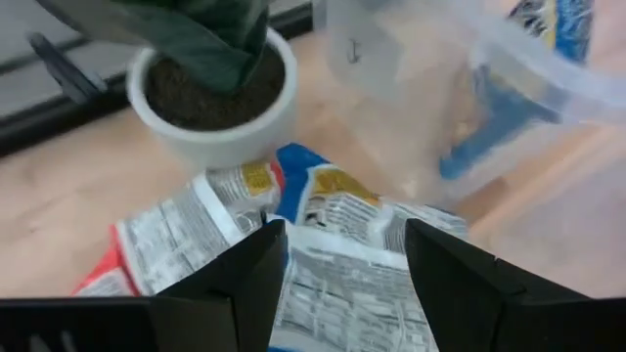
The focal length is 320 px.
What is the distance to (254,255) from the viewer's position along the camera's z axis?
3.01 inches

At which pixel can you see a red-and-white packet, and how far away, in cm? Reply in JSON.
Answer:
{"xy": [167, 243], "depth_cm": 16.6}

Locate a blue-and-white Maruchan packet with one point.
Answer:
[336,279]

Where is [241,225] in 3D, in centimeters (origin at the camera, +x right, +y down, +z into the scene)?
(-3.9, 2.5, 16.6)

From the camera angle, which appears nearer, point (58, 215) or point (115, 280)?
point (115, 280)

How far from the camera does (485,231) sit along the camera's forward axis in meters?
0.221

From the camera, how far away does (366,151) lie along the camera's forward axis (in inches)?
9.88

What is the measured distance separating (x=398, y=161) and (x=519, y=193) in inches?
3.72

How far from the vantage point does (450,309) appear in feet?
0.252

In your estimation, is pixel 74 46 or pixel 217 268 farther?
pixel 74 46

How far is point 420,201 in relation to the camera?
231 mm

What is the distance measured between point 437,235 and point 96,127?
268 millimetres

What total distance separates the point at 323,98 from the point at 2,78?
0.884ft

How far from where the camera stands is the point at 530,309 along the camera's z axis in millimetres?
52

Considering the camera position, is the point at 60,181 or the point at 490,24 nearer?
the point at 490,24

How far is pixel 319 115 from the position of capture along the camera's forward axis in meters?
0.265

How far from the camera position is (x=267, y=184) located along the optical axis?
0.180m

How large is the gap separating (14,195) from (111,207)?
0.069 metres

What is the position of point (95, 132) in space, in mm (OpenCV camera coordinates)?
(-173, -36, 246)
